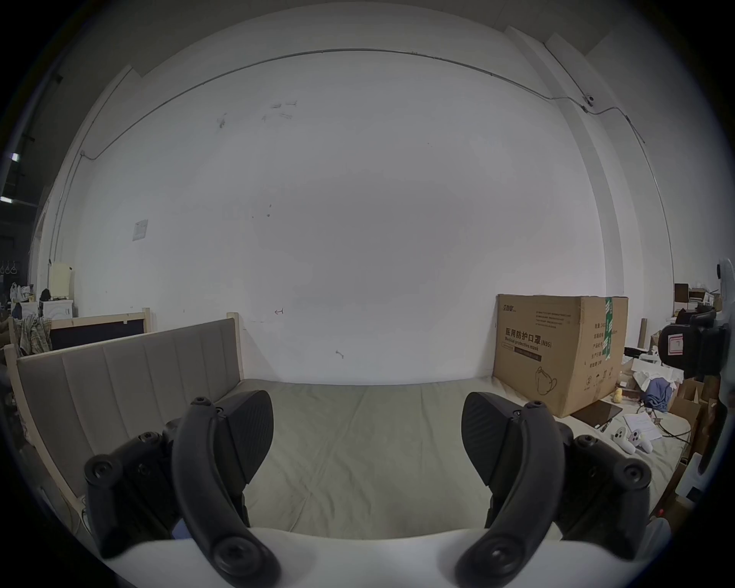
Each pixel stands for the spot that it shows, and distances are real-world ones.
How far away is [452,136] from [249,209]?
4.492 feet

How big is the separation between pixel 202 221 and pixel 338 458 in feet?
4.874

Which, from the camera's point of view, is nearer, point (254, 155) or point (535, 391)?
point (535, 391)

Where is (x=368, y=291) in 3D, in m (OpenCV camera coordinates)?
(0.001, -0.016, 1.129)

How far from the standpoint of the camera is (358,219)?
112.4 cm

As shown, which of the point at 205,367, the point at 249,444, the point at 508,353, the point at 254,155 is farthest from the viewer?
the point at 254,155

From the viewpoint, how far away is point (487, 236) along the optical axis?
1.136 meters

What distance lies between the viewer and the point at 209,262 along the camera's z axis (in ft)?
3.602

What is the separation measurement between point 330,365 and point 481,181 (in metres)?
1.422

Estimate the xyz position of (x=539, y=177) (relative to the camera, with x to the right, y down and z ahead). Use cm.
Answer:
(127.4, -87.6, 113.0)

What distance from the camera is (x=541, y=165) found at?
112.7cm

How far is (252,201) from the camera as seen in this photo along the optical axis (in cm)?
110.5

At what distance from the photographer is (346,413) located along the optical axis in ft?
2.625

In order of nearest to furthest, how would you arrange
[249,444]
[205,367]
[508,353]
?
[249,444], [205,367], [508,353]

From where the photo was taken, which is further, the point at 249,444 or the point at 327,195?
the point at 327,195

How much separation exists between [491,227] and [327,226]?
0.959 metres

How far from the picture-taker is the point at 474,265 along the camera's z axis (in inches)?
44.85

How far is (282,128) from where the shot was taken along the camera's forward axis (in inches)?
43.62

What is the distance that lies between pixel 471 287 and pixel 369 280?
57.9 cm

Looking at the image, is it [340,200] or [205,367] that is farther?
[340,200]

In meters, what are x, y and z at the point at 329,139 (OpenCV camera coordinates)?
(-0.237, -0.968, 1.116)

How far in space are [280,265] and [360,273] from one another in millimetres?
441

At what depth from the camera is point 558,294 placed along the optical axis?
3.758 ft
